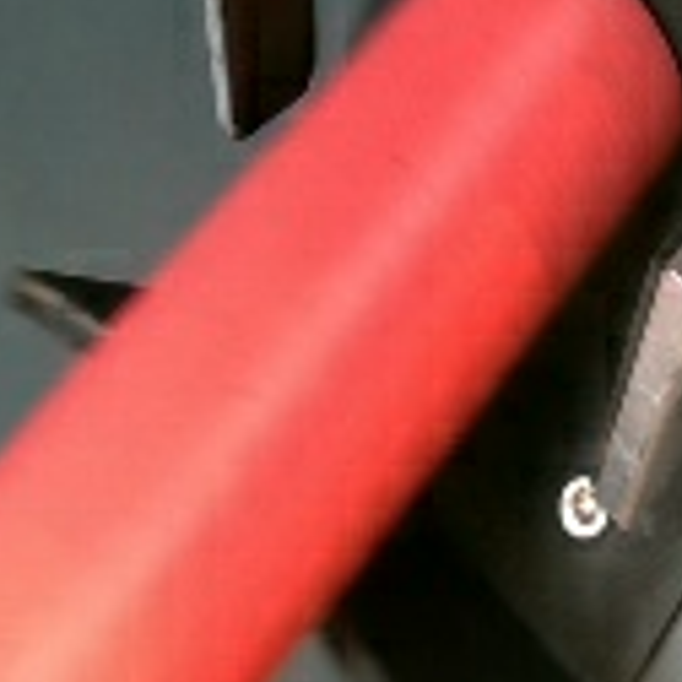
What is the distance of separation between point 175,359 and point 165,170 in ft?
0.439

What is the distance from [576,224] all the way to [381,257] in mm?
34

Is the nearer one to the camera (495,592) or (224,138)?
(495,592)

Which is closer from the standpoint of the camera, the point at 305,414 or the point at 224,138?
the point at 305,414

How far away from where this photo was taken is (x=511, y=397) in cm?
18.2

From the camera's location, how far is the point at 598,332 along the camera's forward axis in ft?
0.560

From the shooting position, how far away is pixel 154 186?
258 millimetres

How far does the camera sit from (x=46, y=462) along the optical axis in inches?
5.05

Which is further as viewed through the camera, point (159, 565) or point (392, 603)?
point (392, 603)

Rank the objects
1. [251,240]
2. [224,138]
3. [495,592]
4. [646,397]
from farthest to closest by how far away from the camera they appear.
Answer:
[224,138] → [495,592] → [251,240] → [646,397]

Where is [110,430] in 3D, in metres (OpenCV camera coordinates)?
(-0.034, 0.010, 0.127)

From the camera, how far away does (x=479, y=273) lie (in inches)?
5.21

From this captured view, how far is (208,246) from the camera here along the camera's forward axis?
14.1 cm

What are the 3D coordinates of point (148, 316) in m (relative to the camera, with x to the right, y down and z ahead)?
(-0.031, -0.003, 0.138)

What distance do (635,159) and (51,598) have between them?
105mm

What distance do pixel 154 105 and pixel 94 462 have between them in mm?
150

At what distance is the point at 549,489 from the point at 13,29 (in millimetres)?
225

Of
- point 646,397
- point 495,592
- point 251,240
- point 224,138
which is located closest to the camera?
point 646,397

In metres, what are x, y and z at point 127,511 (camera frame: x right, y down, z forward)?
(-0.030, 0.018, 0.121)

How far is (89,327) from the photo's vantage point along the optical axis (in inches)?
6.76

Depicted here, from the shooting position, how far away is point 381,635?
0.476 ft

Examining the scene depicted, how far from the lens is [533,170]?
0.443 feet

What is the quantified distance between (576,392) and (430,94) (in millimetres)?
61
